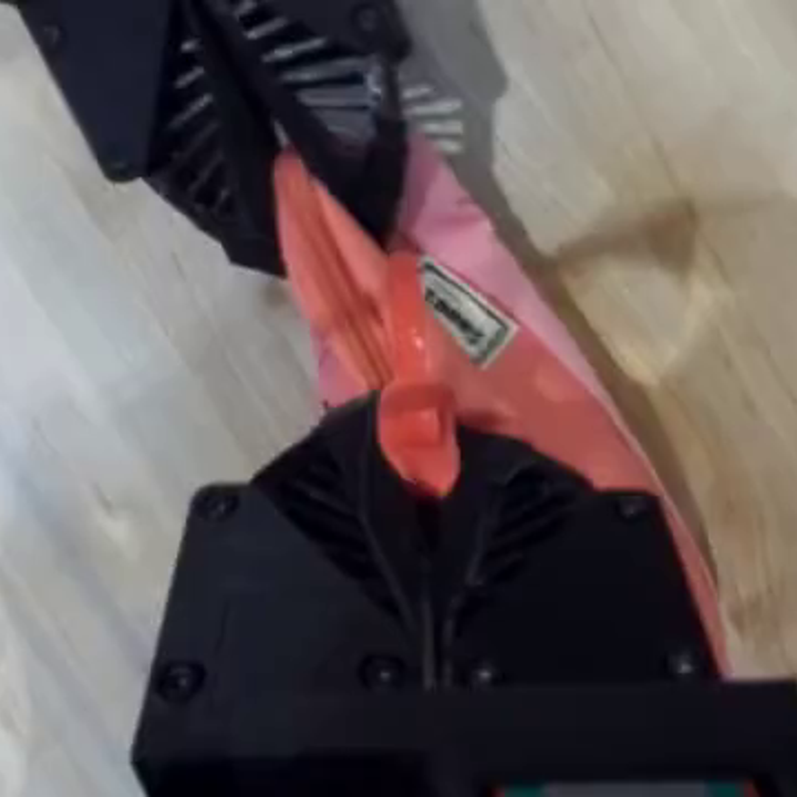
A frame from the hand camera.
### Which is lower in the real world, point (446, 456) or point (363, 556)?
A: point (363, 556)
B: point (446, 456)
B

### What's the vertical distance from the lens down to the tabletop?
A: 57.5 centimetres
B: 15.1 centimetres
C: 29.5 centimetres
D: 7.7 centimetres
C

